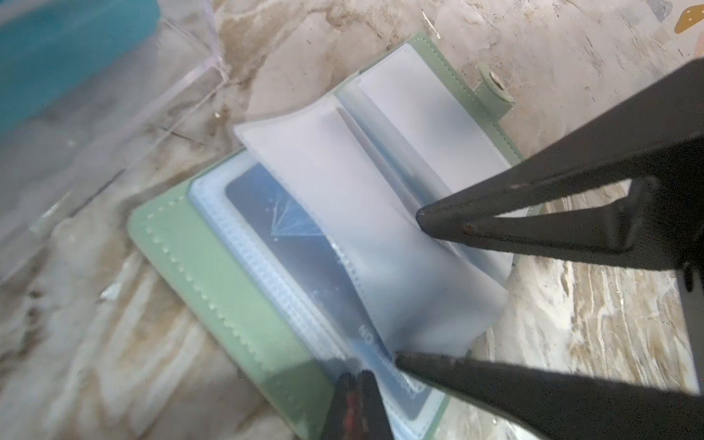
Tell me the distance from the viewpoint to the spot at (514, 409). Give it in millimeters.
70mm.
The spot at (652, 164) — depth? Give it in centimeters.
7cm.
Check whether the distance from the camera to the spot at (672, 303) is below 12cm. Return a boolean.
False
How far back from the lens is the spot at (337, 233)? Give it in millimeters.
105mm.
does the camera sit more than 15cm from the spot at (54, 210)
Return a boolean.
False
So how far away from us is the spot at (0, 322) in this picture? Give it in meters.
0.07m.
